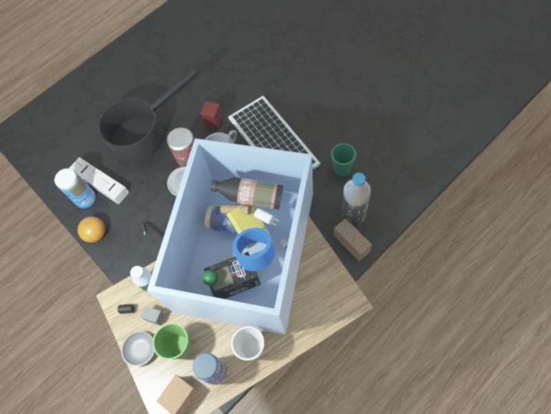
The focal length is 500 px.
depth of point (x=129, y=350)
(in m) ~1.28 meters.
Could you work out the distance between the block @ (x=152, y=315) and the box @ (x=352, y=239), in m? ~0.55 meters.
Give me the depth of point (x=262, y=384). (in m) ~1.97 meters.
